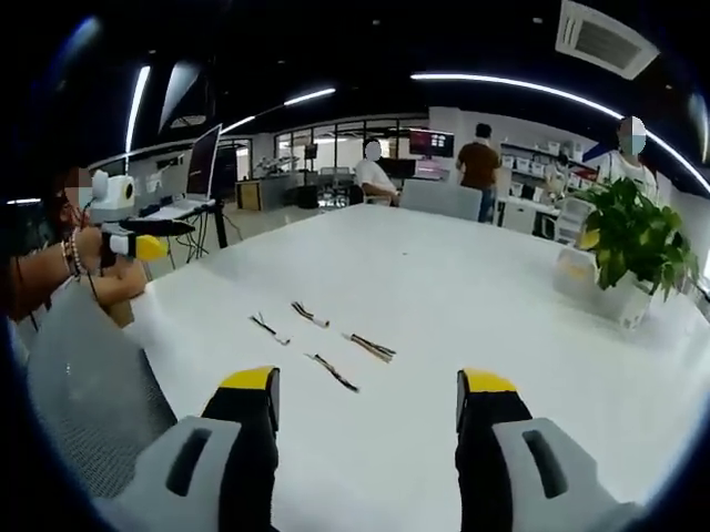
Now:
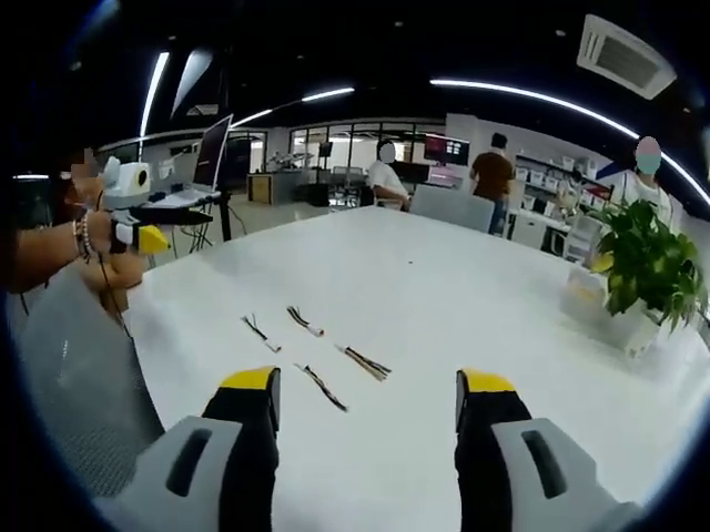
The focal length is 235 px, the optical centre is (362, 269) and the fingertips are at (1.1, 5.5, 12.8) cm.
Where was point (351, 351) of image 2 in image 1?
[357, 337]
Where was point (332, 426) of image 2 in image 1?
[341, 410]
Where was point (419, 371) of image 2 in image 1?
[422, 352]
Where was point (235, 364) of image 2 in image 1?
[240, 361]
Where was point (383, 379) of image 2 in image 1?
[389, 361]
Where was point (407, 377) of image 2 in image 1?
[411, 358]
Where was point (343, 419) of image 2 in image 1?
[352, 403]
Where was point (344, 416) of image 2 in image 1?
[354, 398]
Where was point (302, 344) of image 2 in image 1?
[309, 335]
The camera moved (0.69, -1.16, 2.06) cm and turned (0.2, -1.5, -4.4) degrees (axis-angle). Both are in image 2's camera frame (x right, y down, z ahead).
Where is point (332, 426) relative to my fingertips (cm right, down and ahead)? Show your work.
In image 1: (341, 410)
Lens distortion: too large to triangulate
Depth ~ 19.7 cm
Right of the camera ~ -3.1 cm
Down from the camera ~ 15.9 cm
From the fingertips = (right, down, depth) - fingertips = (-3.1, 15.9, 19.7) - (1.1, 5.5, 12.8) = (-4.2, 10.4, 6.9) cm
Is that point where the fingertips would close? no
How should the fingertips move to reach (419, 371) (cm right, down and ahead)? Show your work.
In image 1: (422, 352)
Lens distortion: too large to triangulate
Depth ~ 27.4 cm
Right of the camera ~ 7.3 cm
Down from the camera ~ 13.2 cm
From the fingertips = (right, down, depth) - fingertips = (7.3, 13.2, 27.4) - (1.1, 5.5, 12.8) = (6.2, 7.7, 14.6) cm
Is that point where the fingertips would close? no
